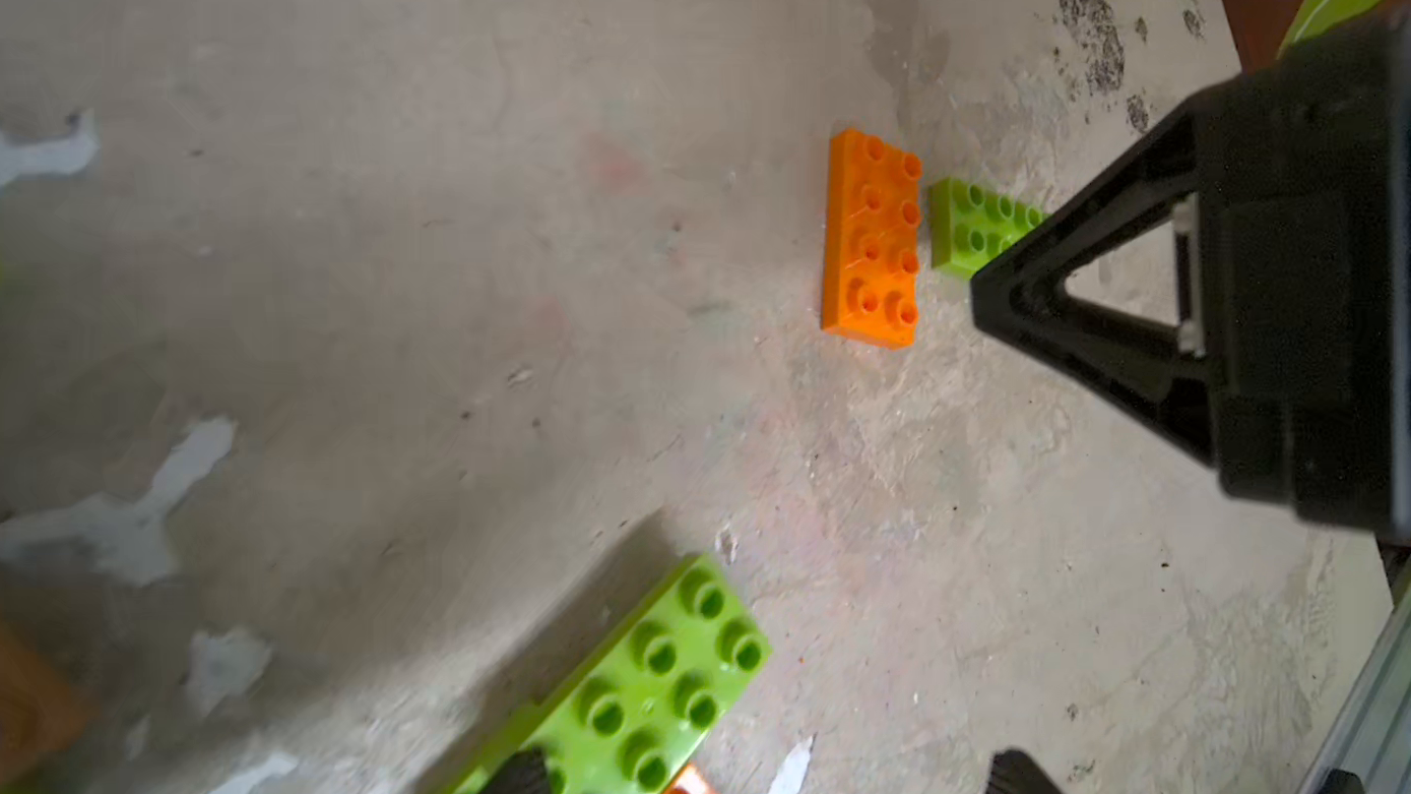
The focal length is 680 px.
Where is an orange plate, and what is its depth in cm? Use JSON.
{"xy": [876, 173], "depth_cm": 22.7}
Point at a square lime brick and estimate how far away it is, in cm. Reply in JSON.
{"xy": [983, 220], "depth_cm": 25.5}
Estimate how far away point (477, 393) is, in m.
0.163
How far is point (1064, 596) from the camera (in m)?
0.270
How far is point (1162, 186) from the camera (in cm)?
13.3
